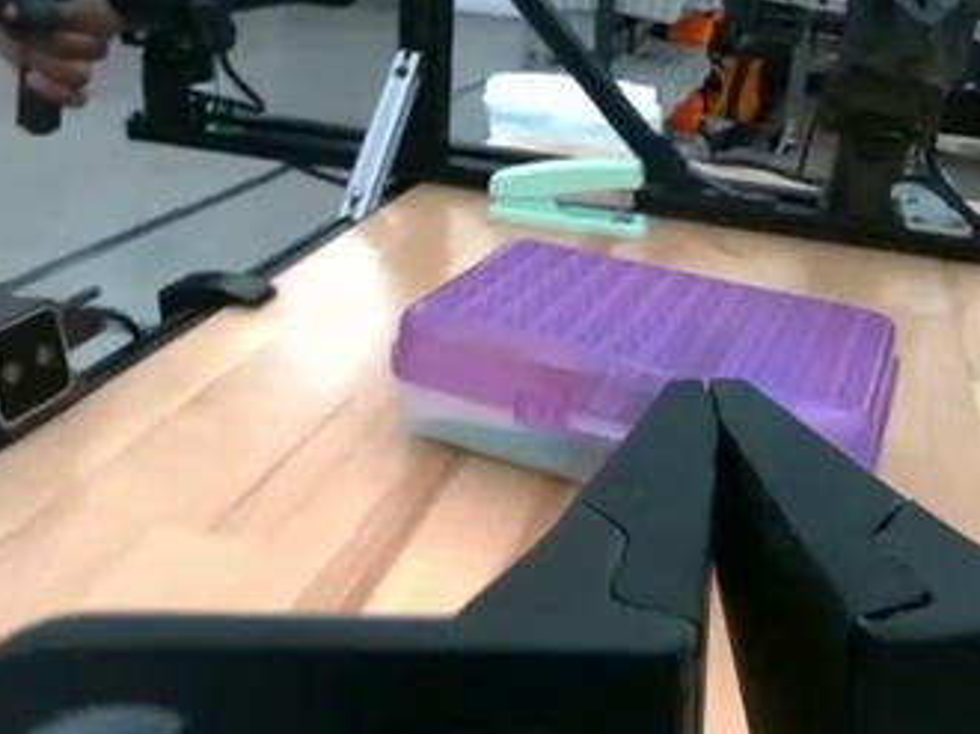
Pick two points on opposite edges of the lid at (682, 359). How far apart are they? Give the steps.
Real size ≈ 20.8 cm
Edge pixels: (404, 313), (890, 394)
Size in pixels = √((890 - 404)² + (394 - 313)²) = 493 px
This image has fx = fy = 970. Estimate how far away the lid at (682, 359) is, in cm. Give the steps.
Depth = focal length × real size / size in pixels = 970 × 20.8 / 493 = 40.9 cm
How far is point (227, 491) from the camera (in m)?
0.387
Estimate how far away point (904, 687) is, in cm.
5.2
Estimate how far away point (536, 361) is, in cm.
39.4
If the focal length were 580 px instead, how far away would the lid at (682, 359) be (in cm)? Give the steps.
Depth = focal length × real size / size in pixels = 580 × 20.8 / 493 = 24.5 cm
